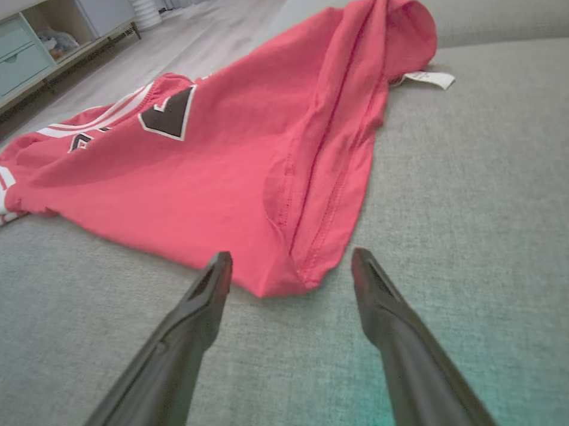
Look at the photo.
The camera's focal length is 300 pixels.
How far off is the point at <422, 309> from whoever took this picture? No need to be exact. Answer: Roughly 12 cm.
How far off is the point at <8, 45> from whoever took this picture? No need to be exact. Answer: Roughly 166 cm.
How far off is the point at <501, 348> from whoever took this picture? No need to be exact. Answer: Roughly 10 cm.
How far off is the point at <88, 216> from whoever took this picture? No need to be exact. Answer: Roughly 21 cm.
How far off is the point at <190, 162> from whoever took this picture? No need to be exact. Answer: Roughly 23 cm.
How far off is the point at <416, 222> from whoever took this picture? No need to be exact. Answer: Roughly 14 cm.
